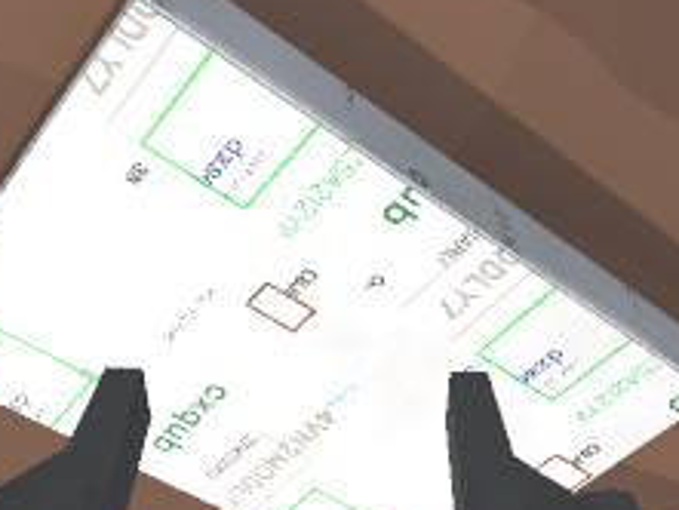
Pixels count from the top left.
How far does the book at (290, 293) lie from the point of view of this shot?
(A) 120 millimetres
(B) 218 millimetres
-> (B) 218 millimetres
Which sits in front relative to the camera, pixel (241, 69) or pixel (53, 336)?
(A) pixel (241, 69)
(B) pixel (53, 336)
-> (A) pixel (241, 69)
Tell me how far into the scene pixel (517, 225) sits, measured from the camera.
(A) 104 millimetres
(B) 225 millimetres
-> (B) 225 millimetres
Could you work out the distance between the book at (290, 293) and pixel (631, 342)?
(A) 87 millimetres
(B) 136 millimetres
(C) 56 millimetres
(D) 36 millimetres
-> (A) 87 millimetres
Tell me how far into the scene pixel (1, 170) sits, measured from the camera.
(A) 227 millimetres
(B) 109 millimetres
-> (A) 227 millimetres
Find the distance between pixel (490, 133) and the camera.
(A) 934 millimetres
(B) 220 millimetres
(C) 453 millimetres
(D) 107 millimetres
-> (B) 220 millimetres
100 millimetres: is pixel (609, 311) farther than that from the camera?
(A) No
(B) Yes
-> (B) Yes
